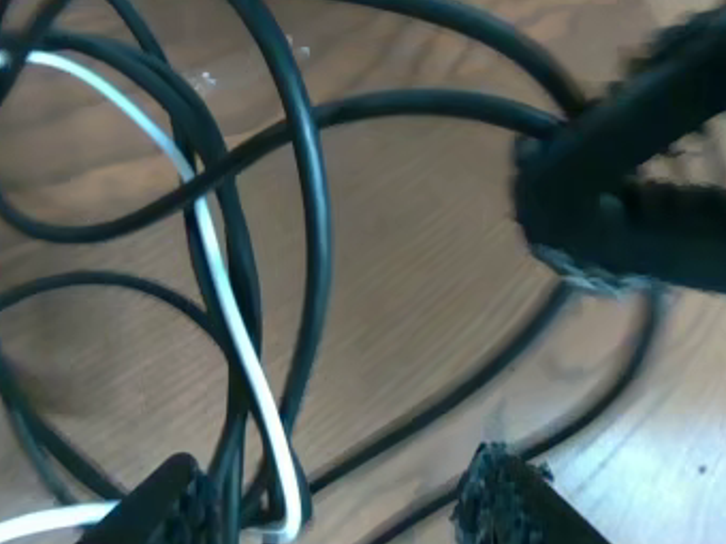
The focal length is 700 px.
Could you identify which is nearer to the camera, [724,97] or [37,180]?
[724,97]

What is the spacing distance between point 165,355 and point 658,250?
222mm

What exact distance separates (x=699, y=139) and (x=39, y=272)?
0.773 feet

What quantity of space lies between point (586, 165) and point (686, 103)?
1.6cm

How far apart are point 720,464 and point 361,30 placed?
0.423m

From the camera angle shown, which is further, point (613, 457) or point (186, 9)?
point (613, 457)

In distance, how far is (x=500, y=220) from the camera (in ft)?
1.465

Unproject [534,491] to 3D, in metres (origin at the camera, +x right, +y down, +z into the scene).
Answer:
(0.020, 0.026, 0.082)

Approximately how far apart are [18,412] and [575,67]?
0.486 meters

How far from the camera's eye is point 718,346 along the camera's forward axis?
591 millimetres

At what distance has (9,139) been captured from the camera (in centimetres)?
26.4

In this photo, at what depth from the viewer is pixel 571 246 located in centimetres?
10.7

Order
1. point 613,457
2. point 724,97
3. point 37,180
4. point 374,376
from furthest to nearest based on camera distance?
point 613,457 > point 374,376 > point 37,180 > point 724,97

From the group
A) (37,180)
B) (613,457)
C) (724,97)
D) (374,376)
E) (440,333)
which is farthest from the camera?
(613,457)

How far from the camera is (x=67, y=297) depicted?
0.862 feet

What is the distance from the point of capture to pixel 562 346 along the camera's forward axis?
453 mm

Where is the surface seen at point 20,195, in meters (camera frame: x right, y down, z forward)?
(-0.131, -0.029, 0.261)

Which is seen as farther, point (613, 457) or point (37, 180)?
point (613, 457)

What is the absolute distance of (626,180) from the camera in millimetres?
100

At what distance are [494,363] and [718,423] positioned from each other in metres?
0.262

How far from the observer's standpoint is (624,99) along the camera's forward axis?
0.097m

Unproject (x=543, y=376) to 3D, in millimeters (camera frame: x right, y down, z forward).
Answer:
(111, 64, 432)

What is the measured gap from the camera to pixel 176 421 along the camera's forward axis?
10.95 inches
